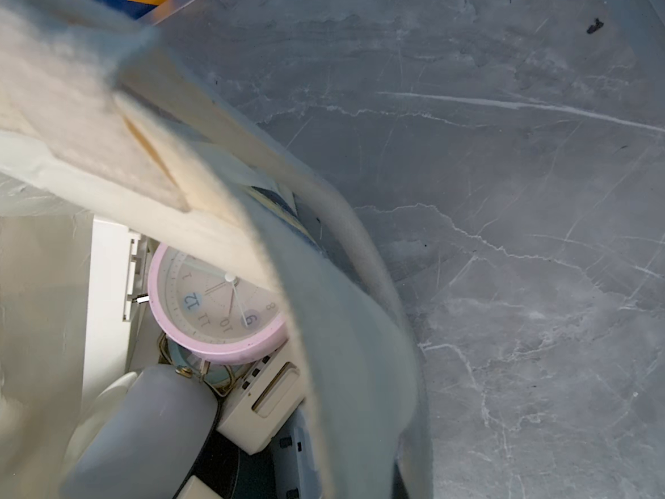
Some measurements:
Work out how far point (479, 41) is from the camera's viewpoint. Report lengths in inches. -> 12.6
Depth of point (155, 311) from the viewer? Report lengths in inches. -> 9.1
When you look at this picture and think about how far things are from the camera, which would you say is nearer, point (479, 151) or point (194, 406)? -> point (194, 406)
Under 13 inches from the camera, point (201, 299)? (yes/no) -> yes
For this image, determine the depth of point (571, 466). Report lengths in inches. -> 9.8
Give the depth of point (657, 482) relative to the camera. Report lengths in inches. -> 9.0
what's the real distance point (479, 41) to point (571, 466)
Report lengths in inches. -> 12.5
